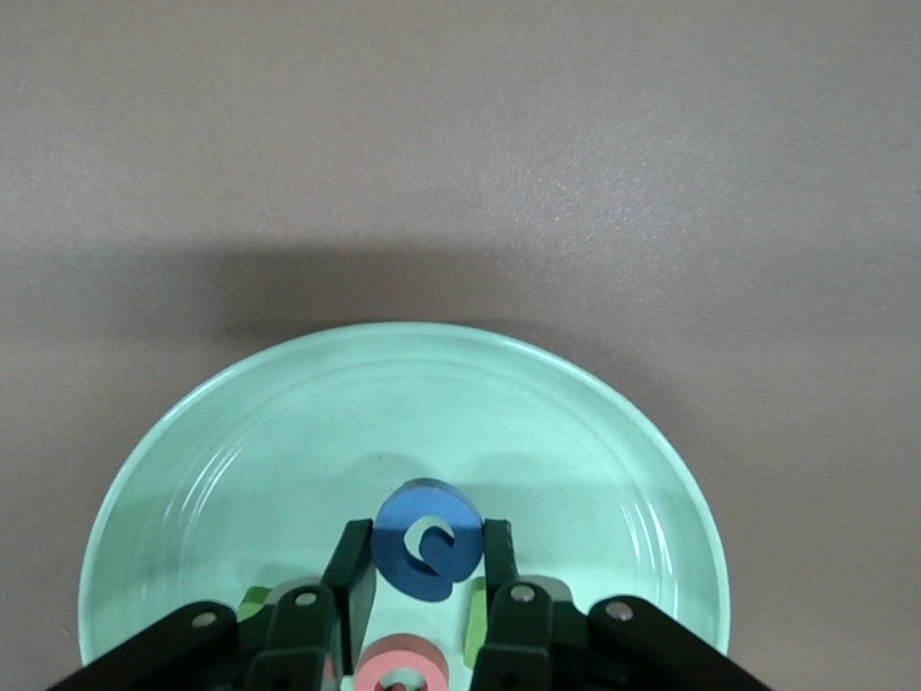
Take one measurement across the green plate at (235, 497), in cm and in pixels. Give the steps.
Actual size ≈ 16.9 cm
Edge pixels: (109, 494), (696, 485)
Size in pixels = √((696 − 109)² + (494 − 485)²) = 587 px
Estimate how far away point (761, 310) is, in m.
0.179
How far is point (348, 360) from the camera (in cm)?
16.6
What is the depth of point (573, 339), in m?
0.179
